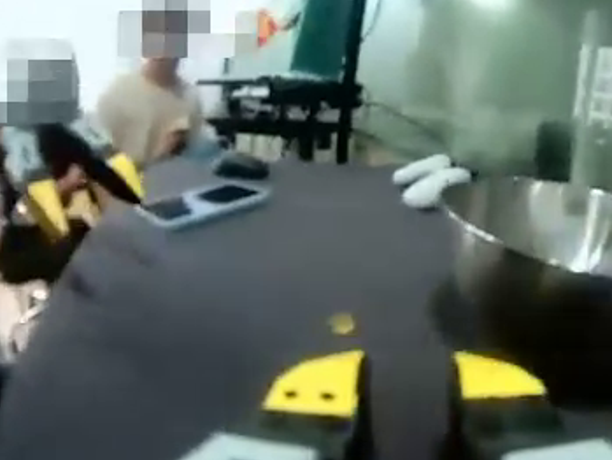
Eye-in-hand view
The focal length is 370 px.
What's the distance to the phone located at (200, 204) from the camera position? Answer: About 0.437 m.
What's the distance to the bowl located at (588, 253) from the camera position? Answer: About 0.220 m.
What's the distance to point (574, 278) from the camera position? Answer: About 0.114 m.
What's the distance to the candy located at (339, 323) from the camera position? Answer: About 0.240 m.
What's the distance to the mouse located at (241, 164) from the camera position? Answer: About 0.600 m.
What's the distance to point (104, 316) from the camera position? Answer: About 0.226 m.
